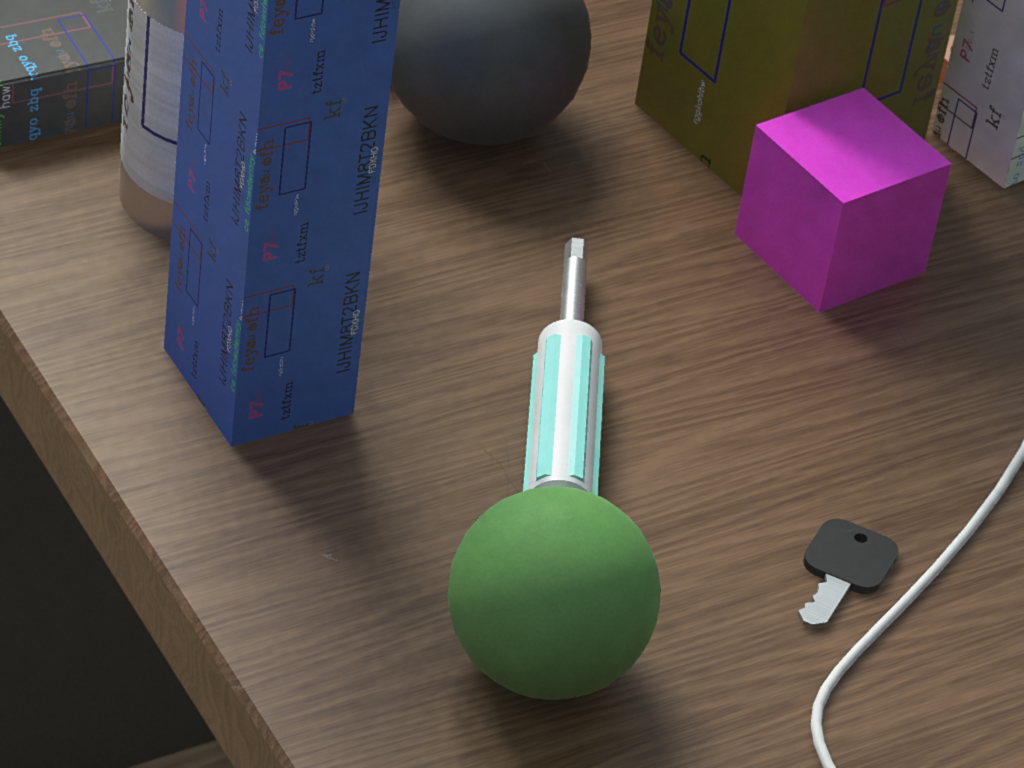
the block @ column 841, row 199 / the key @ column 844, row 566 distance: 12 centimeters
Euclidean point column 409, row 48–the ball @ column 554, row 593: 25 centimeters
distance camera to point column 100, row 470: 101 centimeters
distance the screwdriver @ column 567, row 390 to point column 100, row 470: 14 centimeters
